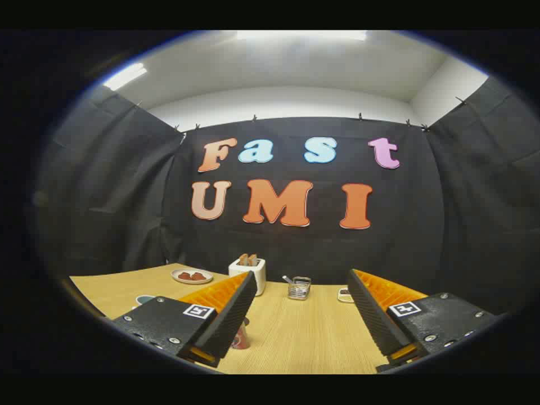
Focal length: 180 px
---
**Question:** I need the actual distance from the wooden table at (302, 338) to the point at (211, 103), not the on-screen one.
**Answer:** 98.6in.

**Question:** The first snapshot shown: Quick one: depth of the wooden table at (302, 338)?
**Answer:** 14.5in.

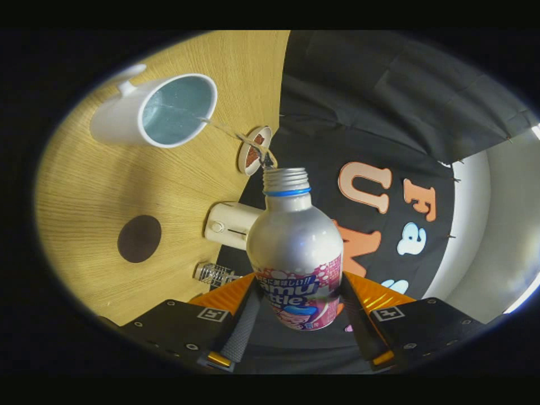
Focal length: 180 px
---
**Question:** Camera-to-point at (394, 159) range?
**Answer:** 30.0in.

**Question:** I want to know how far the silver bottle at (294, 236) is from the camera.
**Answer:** 4.0in.

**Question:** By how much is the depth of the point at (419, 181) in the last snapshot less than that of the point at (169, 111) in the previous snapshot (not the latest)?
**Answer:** 48.8in.

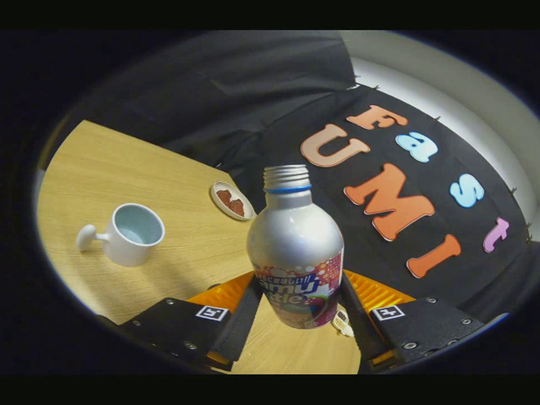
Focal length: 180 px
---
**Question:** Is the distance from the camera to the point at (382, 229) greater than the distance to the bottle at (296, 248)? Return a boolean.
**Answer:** True

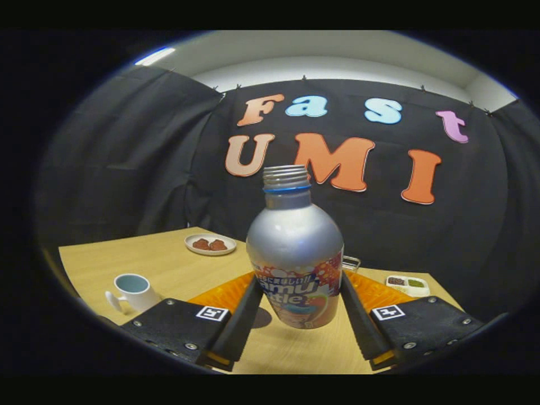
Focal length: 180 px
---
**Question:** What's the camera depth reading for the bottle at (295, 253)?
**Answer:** 3.9in.

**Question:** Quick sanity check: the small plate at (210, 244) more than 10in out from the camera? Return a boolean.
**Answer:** True

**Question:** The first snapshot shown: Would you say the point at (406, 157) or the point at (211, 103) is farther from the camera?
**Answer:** The point at (211, 103).

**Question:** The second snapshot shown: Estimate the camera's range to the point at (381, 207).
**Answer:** 28.9in.

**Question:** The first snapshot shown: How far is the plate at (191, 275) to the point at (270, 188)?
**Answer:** 28.5in.

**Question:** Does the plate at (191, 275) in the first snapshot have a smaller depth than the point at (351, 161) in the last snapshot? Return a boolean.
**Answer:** False

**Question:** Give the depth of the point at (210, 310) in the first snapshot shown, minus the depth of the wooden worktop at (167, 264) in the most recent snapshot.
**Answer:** -16.6in.

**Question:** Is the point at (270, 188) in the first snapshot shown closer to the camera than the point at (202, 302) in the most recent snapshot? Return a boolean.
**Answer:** False

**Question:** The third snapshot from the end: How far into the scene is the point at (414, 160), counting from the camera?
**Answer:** 29.2in.

